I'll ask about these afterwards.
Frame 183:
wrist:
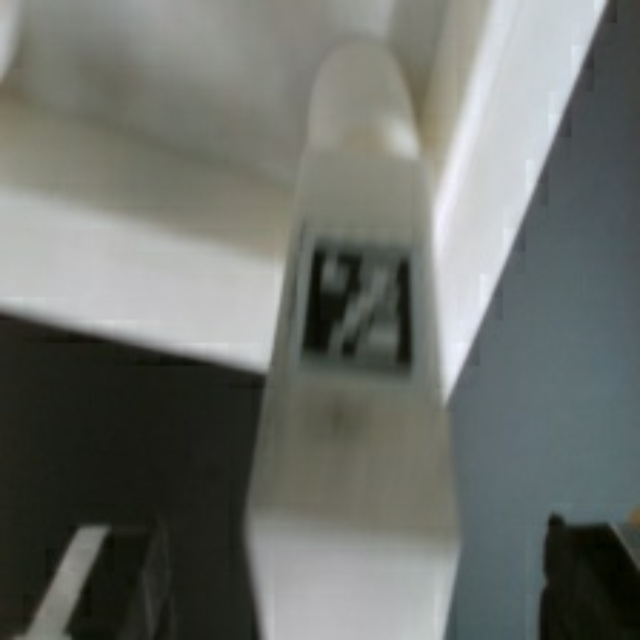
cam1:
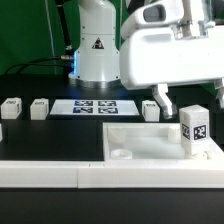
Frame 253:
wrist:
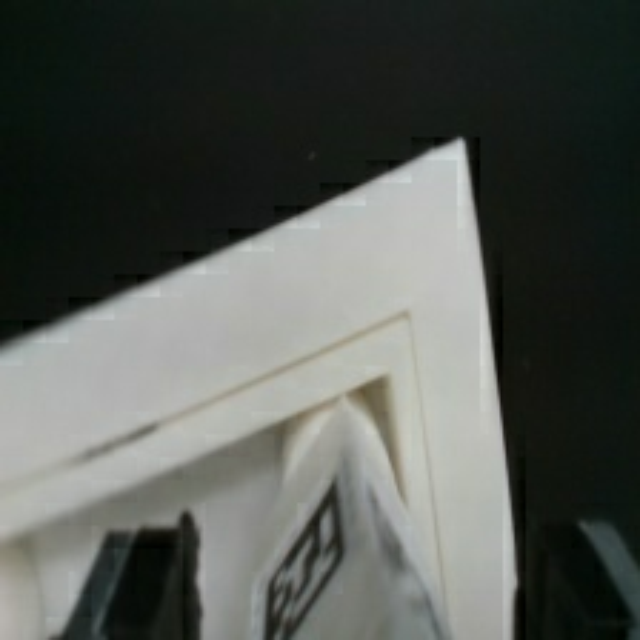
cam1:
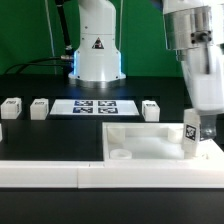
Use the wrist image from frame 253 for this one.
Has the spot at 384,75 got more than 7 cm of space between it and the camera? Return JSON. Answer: {"estimate": true}
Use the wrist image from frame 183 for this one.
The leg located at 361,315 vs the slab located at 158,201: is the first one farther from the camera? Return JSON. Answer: {"estimate": false}
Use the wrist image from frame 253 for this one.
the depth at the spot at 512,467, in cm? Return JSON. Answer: {"estimate_cm": 15.8}
